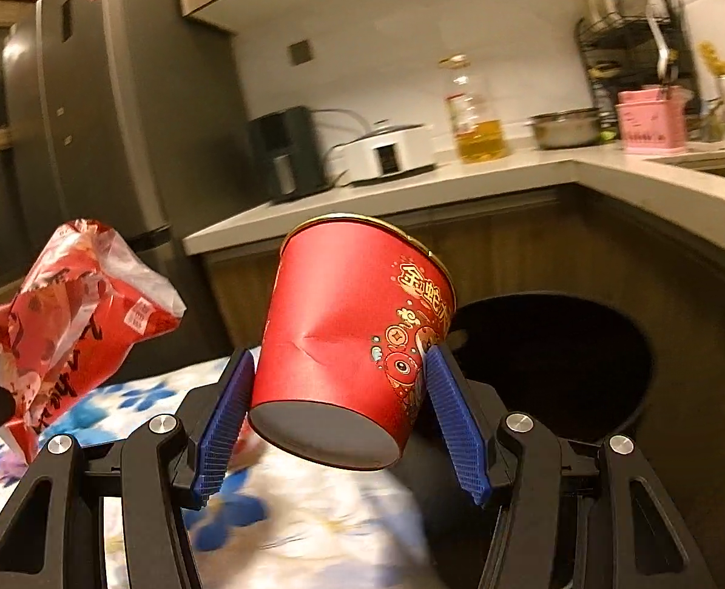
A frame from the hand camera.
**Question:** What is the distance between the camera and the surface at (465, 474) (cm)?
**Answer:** 7.4

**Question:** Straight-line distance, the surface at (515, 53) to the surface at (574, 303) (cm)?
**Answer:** 116.1

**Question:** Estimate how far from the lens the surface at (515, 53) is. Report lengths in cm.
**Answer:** 102.4

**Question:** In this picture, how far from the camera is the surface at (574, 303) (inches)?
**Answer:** 12.6

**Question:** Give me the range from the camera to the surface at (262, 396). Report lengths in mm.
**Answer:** 100

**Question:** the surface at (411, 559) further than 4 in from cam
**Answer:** yes

